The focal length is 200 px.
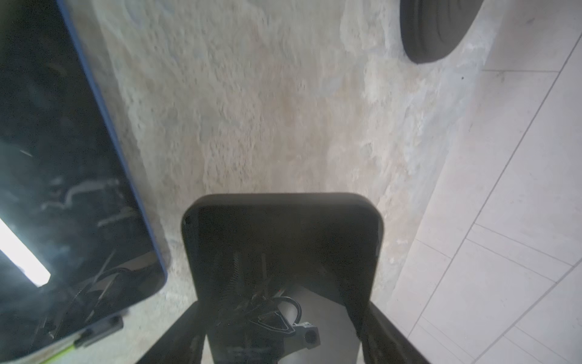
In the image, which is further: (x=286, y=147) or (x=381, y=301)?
(x=381, y=301)

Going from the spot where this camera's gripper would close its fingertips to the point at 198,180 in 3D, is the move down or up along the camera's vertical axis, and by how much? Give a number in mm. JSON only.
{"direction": "up", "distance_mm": 56}

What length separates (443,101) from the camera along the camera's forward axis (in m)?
0.245

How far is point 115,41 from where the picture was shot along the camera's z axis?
0.231 ft

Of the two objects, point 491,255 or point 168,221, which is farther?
point 491,255

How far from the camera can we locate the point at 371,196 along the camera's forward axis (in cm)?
23.3

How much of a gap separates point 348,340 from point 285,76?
0.129 m

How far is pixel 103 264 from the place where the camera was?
94 mm

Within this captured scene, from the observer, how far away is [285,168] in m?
0.140

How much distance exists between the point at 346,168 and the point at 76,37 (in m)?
0.170

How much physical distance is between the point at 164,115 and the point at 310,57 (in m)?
0.085

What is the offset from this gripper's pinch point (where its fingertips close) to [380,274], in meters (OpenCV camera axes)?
(0.187, 0.101, 0.295)

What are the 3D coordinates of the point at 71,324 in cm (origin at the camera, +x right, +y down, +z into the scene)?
(-10.2, 6.0, 9.7)

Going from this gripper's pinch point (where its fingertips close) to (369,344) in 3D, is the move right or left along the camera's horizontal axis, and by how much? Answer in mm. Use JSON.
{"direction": "right", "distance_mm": 34}

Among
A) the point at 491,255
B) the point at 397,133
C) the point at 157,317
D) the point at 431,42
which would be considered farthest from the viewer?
the point at 491,255

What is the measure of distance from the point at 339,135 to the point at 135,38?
129mm

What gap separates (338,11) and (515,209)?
0.430 meters

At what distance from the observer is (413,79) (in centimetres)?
18.7

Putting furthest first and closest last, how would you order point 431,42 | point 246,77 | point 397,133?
1. point 397,133
2. point 431,42
3. point 246,77

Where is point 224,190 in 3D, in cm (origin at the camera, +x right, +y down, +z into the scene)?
(-3.5, 0.0, 12.0)

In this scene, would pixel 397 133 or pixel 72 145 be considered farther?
pixel 397 133

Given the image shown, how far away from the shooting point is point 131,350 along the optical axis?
0.414ft

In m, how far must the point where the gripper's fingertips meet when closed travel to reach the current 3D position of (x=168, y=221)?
0.071

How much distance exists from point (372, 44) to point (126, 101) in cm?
15.1

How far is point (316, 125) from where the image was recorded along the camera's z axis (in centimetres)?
14.0

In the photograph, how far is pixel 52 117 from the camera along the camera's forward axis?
65mm

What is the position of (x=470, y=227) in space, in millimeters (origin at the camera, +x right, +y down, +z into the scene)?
(358, 64, 385)
